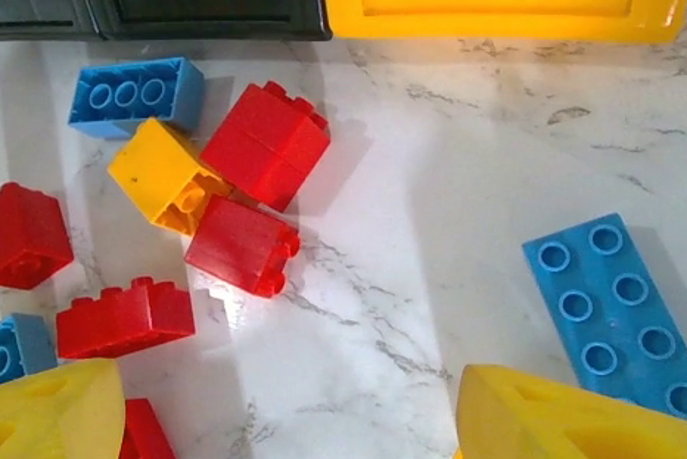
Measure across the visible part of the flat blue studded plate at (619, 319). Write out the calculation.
Real span ≈ 3.1 cm
Edge pixels: (569, 360), (666, 310)
Span in pixels = √((666 - 569)² + (360 - 310)²) = 109 px
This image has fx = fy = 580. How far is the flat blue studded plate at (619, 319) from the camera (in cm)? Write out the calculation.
Distance from the camera = focal length × real span / span in pixels = 580 × 3.1 / 109 = 16.5 cm
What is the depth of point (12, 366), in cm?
25.9
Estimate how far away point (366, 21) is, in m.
0.224
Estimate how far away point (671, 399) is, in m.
0.161
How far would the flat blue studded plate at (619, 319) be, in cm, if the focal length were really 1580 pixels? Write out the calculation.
Distance from the camera = focal length × real span / span in pixels = 1580 × 3.1 / 109 = 44.9 cm
